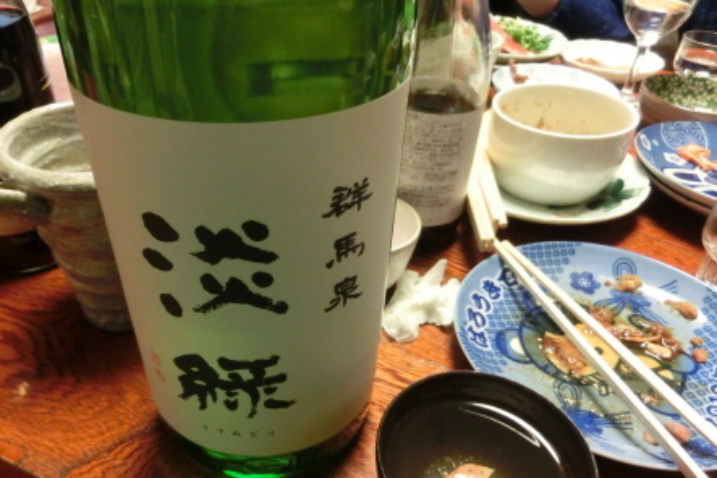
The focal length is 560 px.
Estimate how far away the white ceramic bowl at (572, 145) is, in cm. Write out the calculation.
Edge pixels: (488, 129), (636, 129)
Real size: about 10.5 cm
Apparent size = 636 - 488 = 148 px
Depth = focal length * real size / apparent size = 560 * 10.5 / 148 = 39.7 cm
